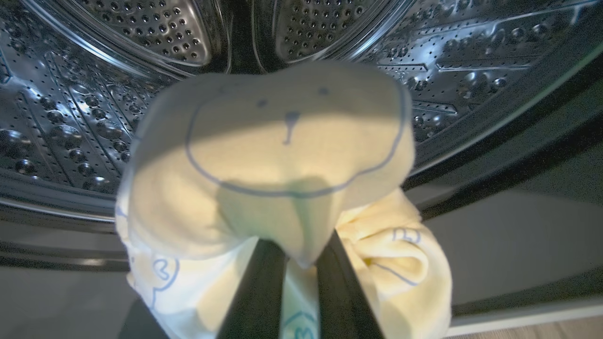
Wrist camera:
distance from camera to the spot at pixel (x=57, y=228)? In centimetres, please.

Looks like 13 cm.

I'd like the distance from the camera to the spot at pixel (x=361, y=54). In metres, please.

Estimated at 0.28 m.

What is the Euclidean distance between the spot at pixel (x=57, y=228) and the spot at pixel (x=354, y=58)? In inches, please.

They're about 12 in apart.

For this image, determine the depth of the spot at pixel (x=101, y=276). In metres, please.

I'd say 0.12 m.

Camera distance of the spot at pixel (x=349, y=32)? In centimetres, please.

Its depth is about 28 cm.

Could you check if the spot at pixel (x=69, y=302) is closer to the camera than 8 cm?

No.

